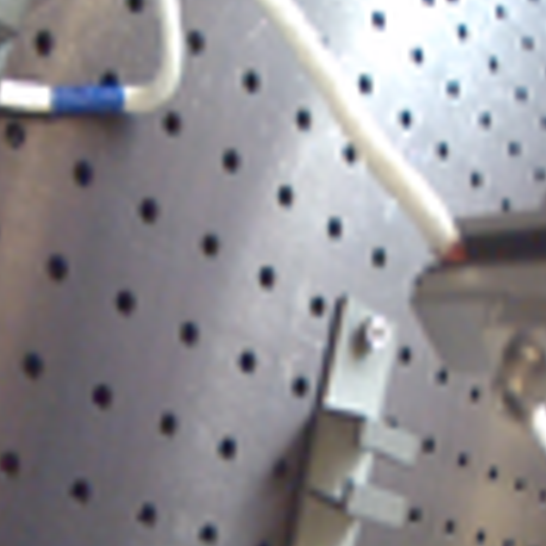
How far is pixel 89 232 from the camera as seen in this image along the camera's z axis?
20.7 cm

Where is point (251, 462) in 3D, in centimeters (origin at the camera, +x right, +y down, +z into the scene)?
(-0.8, 5.2, 23.7)

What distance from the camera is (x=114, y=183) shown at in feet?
0.696

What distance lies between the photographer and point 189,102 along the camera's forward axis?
0.227m

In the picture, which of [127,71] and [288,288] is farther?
[288,288]

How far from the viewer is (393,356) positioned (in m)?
0.276

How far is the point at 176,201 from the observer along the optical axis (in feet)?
0.735

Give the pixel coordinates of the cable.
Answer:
(325,71)

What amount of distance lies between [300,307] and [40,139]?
0.354ft

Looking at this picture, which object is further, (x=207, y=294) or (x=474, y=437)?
(x=474, y=437)

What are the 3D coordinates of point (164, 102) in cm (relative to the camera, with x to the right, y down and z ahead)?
(-3.8, -4.4, 22.2)

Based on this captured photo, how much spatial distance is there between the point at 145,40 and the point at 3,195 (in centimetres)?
6.3

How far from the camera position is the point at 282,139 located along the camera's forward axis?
9.70 inches

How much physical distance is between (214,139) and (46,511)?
113mm

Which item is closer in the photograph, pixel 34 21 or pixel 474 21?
pixel 34 21

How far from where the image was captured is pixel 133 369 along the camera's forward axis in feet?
0.705

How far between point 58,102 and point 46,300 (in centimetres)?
4.7

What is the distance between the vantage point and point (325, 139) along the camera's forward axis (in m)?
0.257
